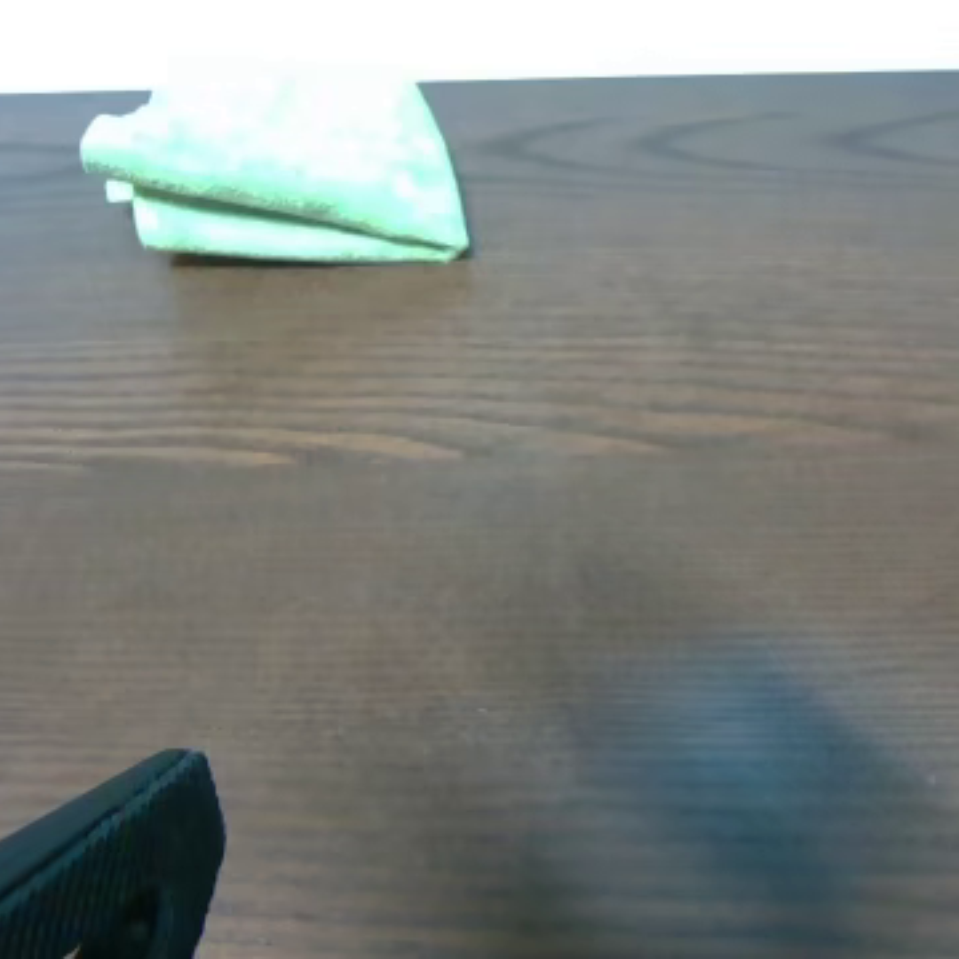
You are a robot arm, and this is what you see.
Measured from the camera, the cloth @ [270, 169] is 14.6 inches away.
End to end, the cloth @ [270, 169] spans about 6.1 inches.
